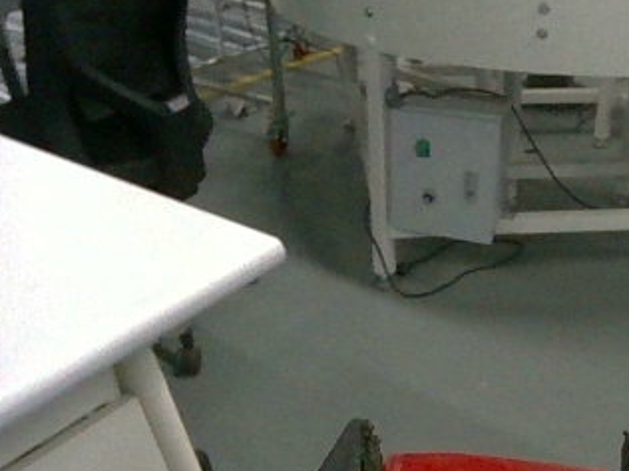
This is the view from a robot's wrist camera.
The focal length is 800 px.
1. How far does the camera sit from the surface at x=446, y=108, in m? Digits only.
1.777
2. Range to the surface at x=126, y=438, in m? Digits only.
0.782
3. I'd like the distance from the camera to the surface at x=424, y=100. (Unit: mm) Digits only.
1815
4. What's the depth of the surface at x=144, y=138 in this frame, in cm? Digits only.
167.7
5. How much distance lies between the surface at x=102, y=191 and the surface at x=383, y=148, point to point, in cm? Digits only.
110.9
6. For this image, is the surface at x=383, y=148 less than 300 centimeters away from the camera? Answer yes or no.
yes
